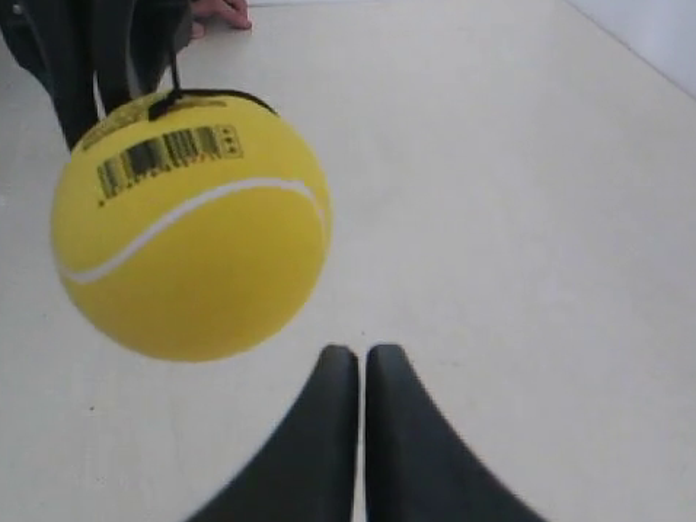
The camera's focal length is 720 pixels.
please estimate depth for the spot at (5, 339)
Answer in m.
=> approx. 0.408 metres
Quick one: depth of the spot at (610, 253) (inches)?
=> approx. 18.3 inches
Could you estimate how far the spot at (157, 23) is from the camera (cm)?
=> approx. 19.9 centimetres
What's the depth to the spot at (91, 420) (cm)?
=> approx. 36.0 centimetres
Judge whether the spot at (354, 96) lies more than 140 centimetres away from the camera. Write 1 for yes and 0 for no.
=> 0
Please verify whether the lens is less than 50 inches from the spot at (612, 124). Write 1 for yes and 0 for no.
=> 1
